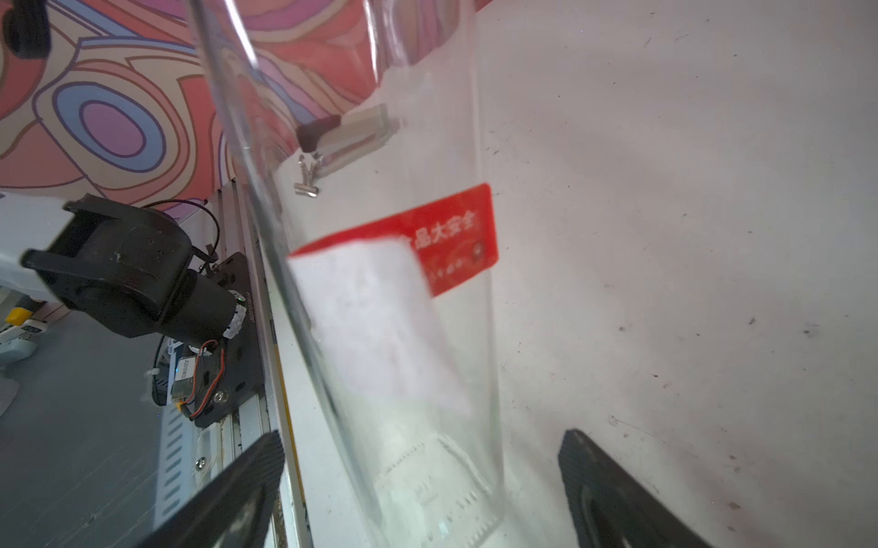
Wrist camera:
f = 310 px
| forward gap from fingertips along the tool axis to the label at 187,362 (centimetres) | 18.5 |
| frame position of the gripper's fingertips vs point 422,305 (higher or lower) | lower |
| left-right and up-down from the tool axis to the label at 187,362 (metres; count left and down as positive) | (+0.250, +0.134) |
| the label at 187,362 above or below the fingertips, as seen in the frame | above |
